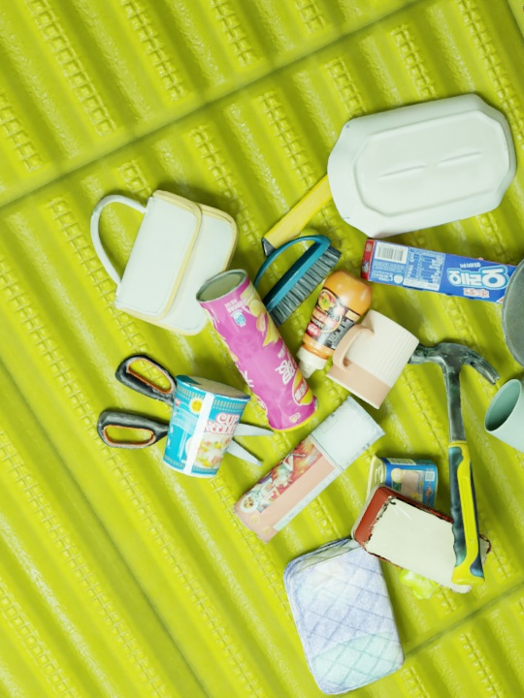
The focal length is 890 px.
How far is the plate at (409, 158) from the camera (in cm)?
117.0
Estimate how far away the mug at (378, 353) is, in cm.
115.9
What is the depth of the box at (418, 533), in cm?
116.4
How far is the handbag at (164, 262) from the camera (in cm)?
110.7
